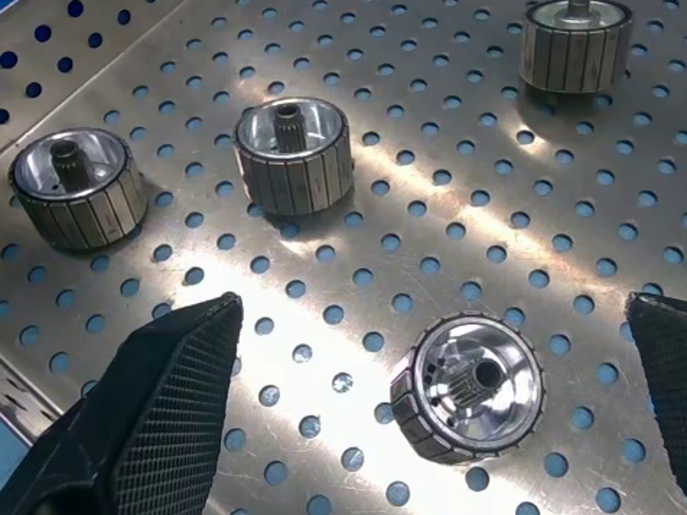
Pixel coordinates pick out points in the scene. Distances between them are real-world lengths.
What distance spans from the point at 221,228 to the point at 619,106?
0.536ft

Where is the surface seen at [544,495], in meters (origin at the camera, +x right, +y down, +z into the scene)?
(0.057, 0.068, 0.160)

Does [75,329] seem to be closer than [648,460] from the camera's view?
No

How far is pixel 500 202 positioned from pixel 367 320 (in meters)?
0.066

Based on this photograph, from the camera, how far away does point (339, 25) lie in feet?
0.828

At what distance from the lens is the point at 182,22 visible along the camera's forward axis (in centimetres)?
26.1

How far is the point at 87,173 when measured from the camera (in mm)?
190

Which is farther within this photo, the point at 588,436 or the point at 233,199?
the point at 233,199

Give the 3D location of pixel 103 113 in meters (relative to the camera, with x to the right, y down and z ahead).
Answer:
(-0.100, -0.060, 0.240)

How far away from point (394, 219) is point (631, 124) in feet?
0.336

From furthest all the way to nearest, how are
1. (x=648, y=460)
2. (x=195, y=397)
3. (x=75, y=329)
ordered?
(x=75, y=329)
(x=648, y=460)
(x=195, y=397)

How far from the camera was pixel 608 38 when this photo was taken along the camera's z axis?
0.645ft

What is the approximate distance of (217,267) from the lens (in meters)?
0.204

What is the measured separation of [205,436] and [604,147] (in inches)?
7.47

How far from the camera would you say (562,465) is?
0.164m

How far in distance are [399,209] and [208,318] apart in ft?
0.427

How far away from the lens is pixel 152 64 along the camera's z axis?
251 millimetres

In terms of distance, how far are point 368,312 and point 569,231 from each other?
7.7cm

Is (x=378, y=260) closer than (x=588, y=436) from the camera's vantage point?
No

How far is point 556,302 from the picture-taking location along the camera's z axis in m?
0.188

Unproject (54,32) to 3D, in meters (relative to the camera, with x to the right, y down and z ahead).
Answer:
(-0.113, -0.088, 0.225)

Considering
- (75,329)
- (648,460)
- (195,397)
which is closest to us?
(195,397)

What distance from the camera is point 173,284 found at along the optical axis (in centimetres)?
20.2
